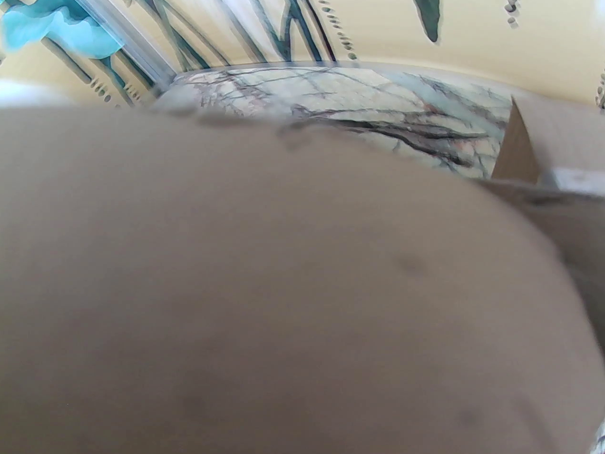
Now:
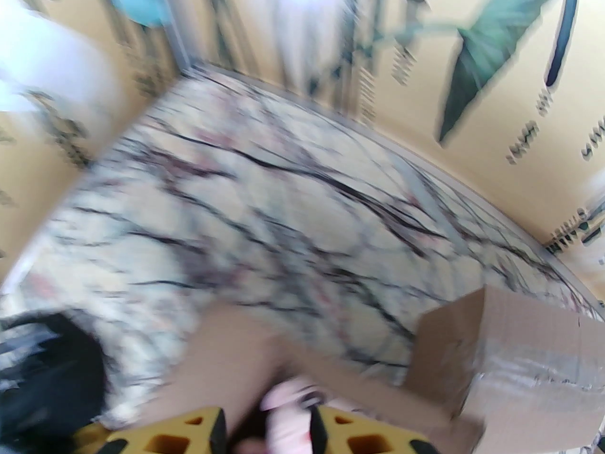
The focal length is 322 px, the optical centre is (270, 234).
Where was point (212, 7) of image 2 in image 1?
[158, 14]
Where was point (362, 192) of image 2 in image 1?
[370, 120]
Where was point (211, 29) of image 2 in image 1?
[170, 36]
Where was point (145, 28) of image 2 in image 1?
[103, 60]
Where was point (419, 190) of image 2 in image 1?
[436, 97]
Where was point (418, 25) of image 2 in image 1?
out of view
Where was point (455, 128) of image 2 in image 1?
[439, 13]
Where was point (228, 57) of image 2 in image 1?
[198, 57]
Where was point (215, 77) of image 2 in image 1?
[192, 79]
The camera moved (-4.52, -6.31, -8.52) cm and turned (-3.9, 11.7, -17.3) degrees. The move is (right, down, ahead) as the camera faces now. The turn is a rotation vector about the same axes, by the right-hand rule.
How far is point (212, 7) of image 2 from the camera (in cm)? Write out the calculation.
In image 1: (158, 14)
Lens distortion: too large to triangulate
Depth ≈ 44.6 cm
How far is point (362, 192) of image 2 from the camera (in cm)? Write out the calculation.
In image 1: (370, 120)
Lens distortion: too large to triangulate
Depth ≈ 42.8 cm
